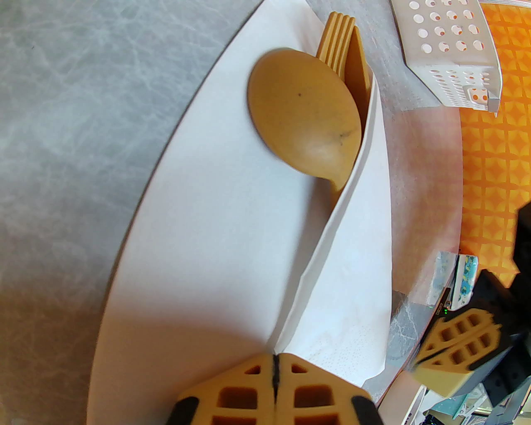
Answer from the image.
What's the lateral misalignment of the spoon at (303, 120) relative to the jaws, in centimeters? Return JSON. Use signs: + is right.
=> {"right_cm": 1.6}
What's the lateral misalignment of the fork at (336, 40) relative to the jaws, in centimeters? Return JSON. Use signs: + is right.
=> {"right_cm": 3.3}
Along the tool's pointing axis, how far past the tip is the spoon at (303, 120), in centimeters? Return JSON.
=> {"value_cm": 1.6}
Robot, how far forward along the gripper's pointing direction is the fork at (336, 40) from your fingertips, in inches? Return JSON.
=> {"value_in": 1.7}
